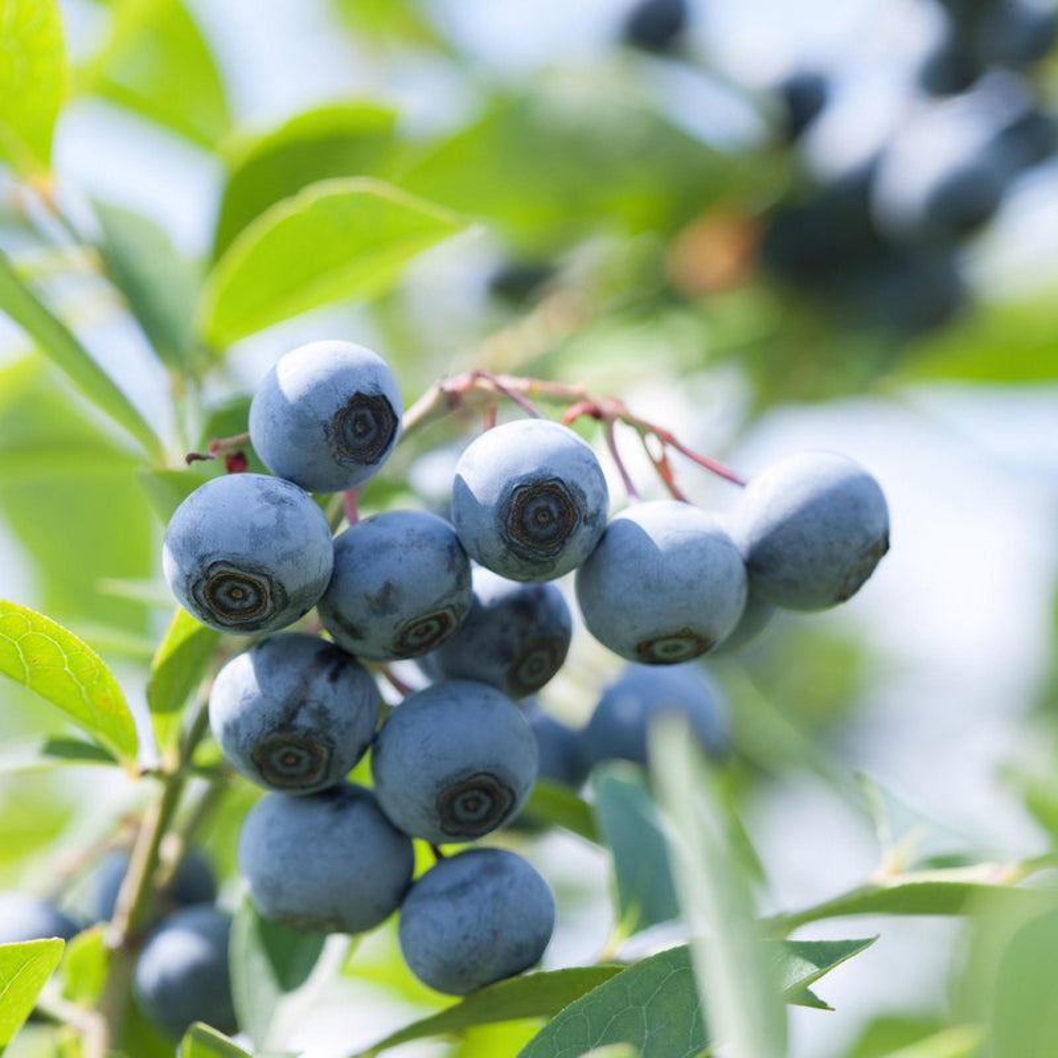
What depth would a depth sensor at the camera report for the green leaf at (319, 254)? Reply in plain English.
Answer:
The depth is 203 mm.
How wide must the gripper open to fit around the blueberry at (325, 860)? Reply in plain English.
Answer:
Approximately 15 mm.
Work out how far the blueberry at (325, 860) is from the camera's viewpoint. Reply in plain English.
Answer:
Roughly 172 mm.
